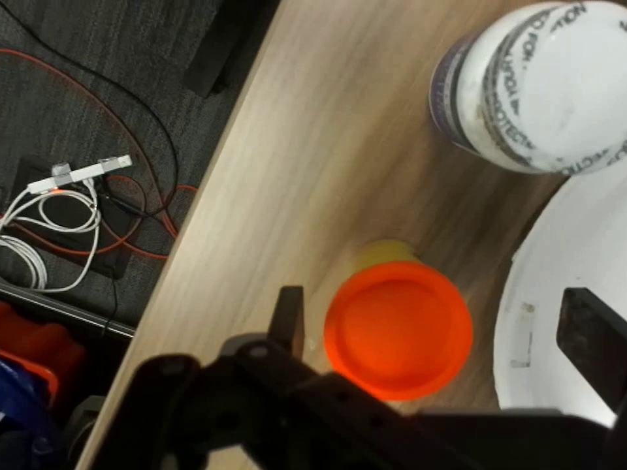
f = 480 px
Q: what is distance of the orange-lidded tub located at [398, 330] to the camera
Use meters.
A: The orange-lidded tub located at [398, 330] sits about 0.16 m away.
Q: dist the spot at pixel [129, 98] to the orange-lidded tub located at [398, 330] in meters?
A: Straight line: 1.25 m.
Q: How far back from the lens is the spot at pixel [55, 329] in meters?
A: 1.28 m from the camera.
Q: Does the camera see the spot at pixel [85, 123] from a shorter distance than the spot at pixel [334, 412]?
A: No
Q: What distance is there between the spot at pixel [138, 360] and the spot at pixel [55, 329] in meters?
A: It comes to 1.21 m.
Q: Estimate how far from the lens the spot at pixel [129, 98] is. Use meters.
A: I'd say 1.24 m.
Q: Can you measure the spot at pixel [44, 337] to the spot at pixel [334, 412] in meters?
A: About 1.34 m, straight-line.
